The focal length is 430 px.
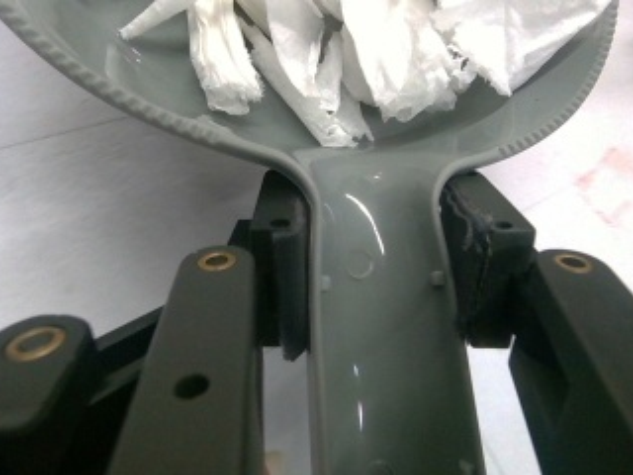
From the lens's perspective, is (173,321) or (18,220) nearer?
(173,321)

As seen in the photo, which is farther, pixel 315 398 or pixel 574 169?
pixel 574 169

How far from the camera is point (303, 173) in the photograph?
0.296 ft

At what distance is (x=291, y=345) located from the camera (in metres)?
0.083

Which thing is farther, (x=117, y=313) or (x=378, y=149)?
(x=117, y=313)

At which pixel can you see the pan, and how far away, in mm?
[388, 327], 83 mm

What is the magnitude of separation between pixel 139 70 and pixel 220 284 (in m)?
0.062

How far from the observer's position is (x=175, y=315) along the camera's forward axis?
0.209 feet

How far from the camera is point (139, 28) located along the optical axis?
10.5 cm

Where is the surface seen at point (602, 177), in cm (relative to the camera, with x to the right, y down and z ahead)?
(13.9, -2.9, 19.9)

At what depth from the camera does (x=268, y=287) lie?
8.1cm

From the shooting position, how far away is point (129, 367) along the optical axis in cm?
6.8

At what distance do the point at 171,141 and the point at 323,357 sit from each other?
0.343ft

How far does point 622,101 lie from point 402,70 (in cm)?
19.8

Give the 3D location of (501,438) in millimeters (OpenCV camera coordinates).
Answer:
(63, 68, 141)

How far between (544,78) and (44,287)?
0.149 metres

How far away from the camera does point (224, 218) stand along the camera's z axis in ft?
0.481

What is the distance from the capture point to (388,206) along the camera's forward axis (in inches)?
3.66
